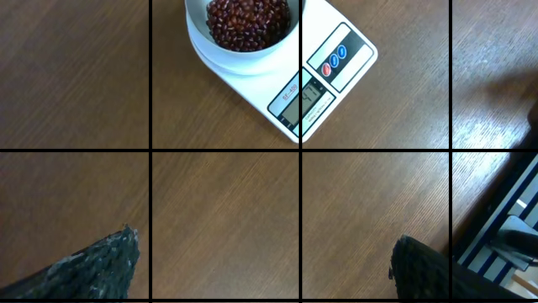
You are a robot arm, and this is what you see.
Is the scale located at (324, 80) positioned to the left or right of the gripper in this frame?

Should be right.

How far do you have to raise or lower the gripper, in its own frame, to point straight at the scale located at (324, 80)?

Looks like 0.5 cm up.

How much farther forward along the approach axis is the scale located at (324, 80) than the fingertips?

26.3 cm in the pointing direction.

